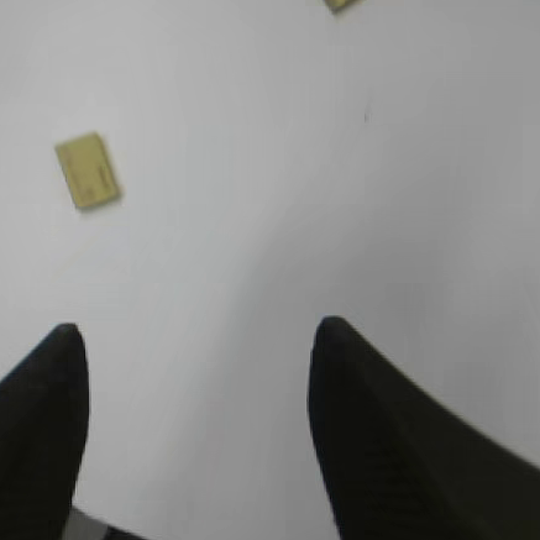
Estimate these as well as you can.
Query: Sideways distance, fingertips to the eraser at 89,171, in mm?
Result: I'd say 49 mm left.
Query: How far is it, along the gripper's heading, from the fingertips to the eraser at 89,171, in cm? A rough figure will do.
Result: The eraser at 89,171 is 17 cm ahead.
